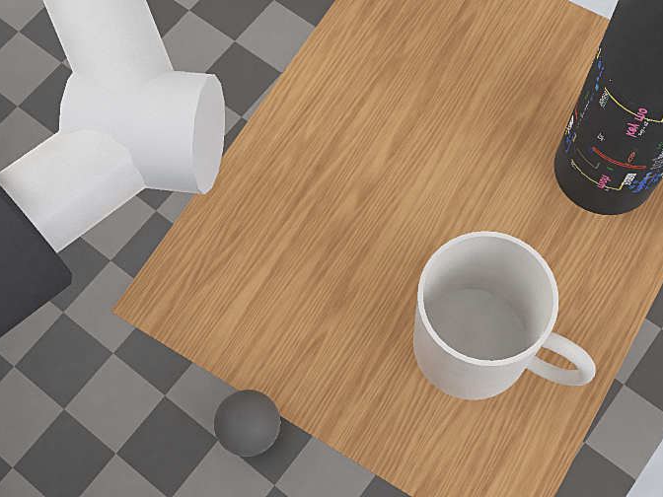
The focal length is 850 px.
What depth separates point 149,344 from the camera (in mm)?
599

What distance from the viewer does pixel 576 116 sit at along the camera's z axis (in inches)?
21.48

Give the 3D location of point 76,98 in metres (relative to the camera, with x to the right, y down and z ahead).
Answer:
(-0.115, -0.068, 0.387)

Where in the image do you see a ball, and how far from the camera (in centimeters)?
(247, 423), 53.1 centimeters

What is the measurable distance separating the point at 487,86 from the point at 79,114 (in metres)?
0.36

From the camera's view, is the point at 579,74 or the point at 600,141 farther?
the point at 579,74

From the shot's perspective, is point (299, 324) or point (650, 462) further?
point (650, 462)

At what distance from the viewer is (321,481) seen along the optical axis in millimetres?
559

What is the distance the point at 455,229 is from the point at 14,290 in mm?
335

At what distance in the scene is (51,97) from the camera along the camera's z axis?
2.207 ft

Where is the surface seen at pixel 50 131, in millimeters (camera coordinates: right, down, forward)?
(-216, -90, 662)

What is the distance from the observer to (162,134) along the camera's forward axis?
1.255ft

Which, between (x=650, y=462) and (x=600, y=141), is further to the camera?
(x=650, y=462)

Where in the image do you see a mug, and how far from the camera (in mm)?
(489, 318), 583 mm

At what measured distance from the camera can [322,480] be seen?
55.9 centimetres

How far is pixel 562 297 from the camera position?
589mm

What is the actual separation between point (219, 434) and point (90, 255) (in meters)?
0.18

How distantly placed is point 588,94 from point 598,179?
2.86 inches

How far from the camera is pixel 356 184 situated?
62.8cm
